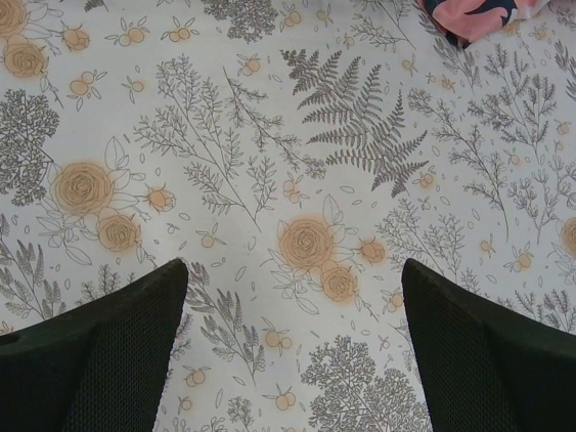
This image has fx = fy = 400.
1. Tell me the distance between the surface at [3, 62] and the surface at [485, 208].
About 40.5 cm
2. The surface at [485, 208] is how far from the camera?
About 35.6 cm
3. Which sits closer to the camera, the surface at [142, 84] or the surface at [71, 333], in this frame?
The surface at [71, 333]
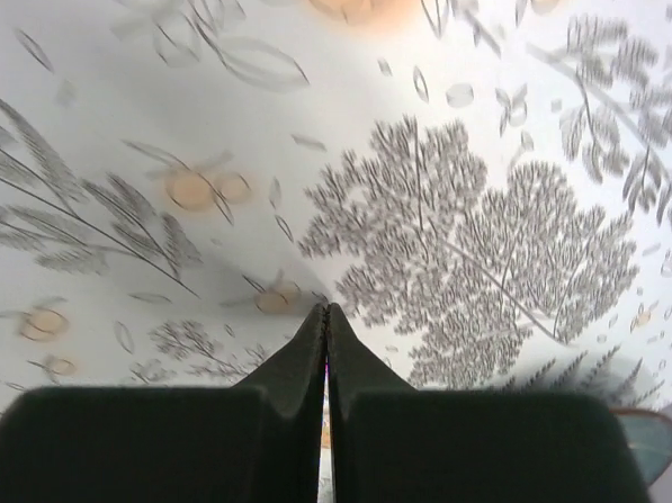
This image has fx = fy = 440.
4. Tell me the distance between the surface at [132, 140] and the surface at [503, 68].
About 9.5 cm
5. The surface at [107, 140] is how far from the camera?
About 10.1 cm
6. Which sits closer to the camera, the surface at [184, 348] or the surface at [306, 138], in this frame?
The surface at [306, 138]
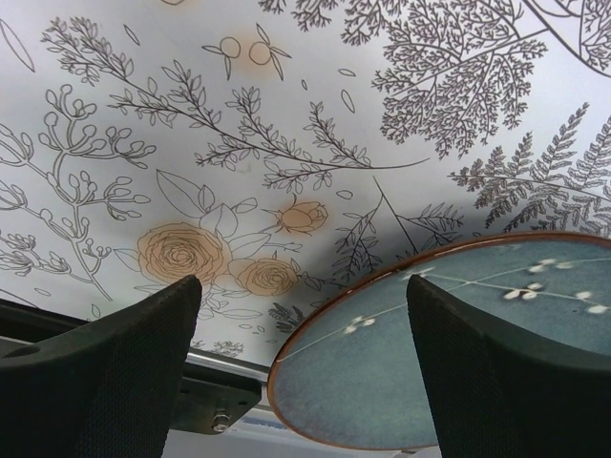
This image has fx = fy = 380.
7. Tell me the distance between the surface at [18, 116] and the surface at [188, 194].
About 5.8 cm
8. The surface at [18, 116] is how far from the camera?
About 11.9 cm
9. Which sits closer to the camera, the surface at [244, 408] or the surface at [96, 306], in this frame?
The surface at [96, 306]
